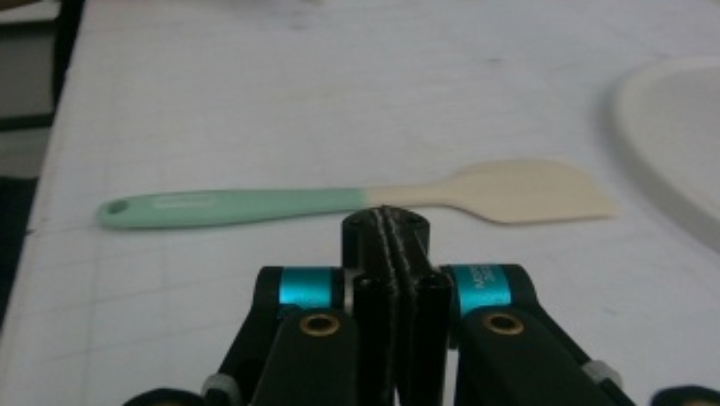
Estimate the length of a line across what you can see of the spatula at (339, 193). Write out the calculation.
Real size ~ 21.0 cm
Opposite edges: (122, 197), (602, 190)
Size in pixels = sqrt((602 - 122)**2 + (197 - 190)**2) = 480 px
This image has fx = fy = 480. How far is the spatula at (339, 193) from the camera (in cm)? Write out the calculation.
Depth = focal length * real size / size in pixels = 480 * 21.0 / 480 = 21.0 cm
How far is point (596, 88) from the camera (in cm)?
28.2
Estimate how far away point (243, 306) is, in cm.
16.2
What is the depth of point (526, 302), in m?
0.08
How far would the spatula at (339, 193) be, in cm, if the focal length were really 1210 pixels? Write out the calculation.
Depth = focal length * real size / size in pixels = 1210 * 21.0 / 480 = 52.9 cm
